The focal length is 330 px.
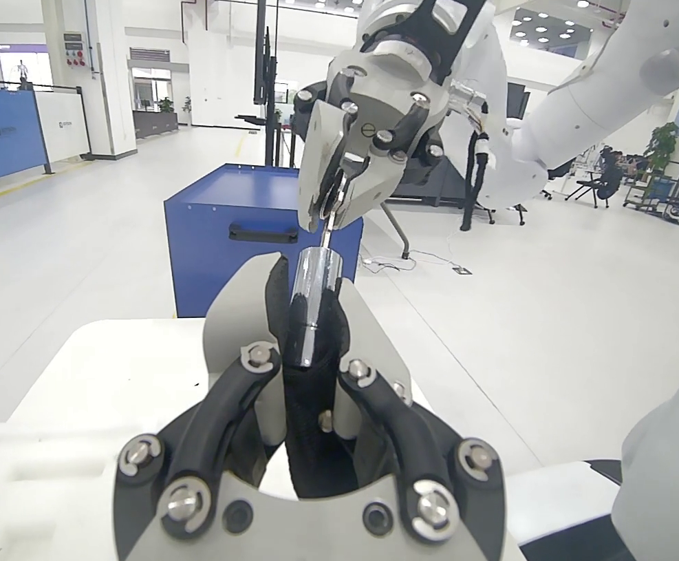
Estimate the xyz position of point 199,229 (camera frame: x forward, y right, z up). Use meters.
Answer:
(0.648, -0.285, 0.104)

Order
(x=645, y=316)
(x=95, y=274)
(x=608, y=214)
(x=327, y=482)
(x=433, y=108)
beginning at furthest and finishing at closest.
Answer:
1. (x=608, y=214)
2. (x=645, y=316)
3. (x=95, y=274)
4. (x=433, y=108)
5. (x=327, y=482)

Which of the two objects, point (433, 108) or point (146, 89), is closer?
point (433, 108)

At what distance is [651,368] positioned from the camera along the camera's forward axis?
6.012 ft

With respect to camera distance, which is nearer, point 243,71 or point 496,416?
point 496,416

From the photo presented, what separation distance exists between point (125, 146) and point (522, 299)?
6.179 meters

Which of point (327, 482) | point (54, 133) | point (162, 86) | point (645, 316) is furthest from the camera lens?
point (162, 86)

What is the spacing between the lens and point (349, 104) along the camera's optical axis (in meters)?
0.177

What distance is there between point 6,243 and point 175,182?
2370mm

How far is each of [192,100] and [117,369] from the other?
24.658 ft

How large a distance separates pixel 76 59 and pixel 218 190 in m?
5.570

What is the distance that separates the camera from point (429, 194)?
4.659 meters

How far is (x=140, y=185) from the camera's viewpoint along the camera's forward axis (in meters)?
3.932

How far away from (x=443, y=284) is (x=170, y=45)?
22.633 ft

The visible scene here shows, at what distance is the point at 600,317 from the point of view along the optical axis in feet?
7.540

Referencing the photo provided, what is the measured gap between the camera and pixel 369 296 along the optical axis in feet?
7.108

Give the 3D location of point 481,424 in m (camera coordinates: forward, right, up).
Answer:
(1.312, 0.556, -0.563)

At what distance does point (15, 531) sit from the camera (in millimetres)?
247

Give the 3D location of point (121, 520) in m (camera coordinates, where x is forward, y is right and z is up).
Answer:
(0.053, -0.039, -0.043)

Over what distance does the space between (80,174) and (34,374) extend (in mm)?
4242

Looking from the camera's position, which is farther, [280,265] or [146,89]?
[146,89]

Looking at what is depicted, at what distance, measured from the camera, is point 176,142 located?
6365 mm

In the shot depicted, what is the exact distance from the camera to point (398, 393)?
0.088 meters
